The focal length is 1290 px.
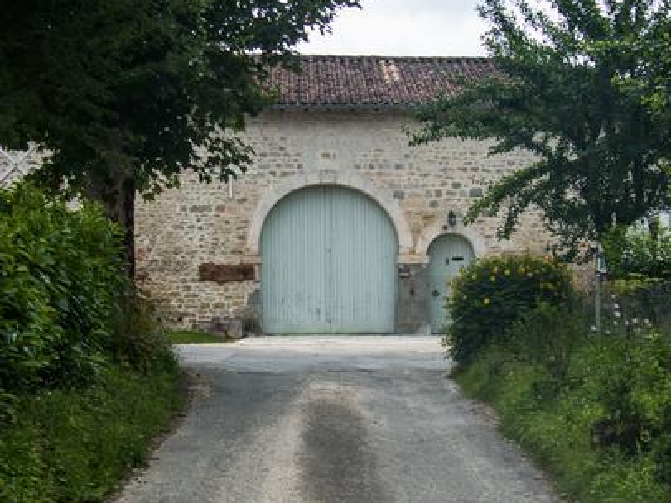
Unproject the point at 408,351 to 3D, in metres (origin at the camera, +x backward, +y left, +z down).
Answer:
(-20.77, -1.18, 1.63)

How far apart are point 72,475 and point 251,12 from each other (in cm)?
859

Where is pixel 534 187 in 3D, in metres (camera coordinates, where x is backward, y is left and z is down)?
(-17.48, -2.68, -0.85)

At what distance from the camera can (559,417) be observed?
459 inches

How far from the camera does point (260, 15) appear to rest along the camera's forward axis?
16386mm

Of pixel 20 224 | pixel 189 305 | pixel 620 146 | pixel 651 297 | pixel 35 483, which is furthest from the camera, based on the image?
pixel 189 305

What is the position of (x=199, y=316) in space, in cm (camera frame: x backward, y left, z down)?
(-2728, 288, 140)

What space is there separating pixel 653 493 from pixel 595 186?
8799 mm

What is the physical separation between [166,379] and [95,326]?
2066mm

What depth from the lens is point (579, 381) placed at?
12.7m

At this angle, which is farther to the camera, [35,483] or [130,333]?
[130,333]

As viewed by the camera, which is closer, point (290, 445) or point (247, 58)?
point (290, 445)

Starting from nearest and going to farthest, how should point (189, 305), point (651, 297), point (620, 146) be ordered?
point (651, 297)
point (620, 146)
point (189, 305)

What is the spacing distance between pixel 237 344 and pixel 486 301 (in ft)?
23.3

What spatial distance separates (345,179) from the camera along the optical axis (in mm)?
27199

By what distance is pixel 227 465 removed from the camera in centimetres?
1051

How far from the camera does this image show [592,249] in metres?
18.1

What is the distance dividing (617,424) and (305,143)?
17684 mm

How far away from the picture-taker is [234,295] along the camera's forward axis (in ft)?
89.1

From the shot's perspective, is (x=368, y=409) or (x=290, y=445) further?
(x=368, y=409)

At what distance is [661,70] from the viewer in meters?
11.1

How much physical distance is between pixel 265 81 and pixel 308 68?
10331mm

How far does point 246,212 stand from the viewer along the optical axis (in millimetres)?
27245
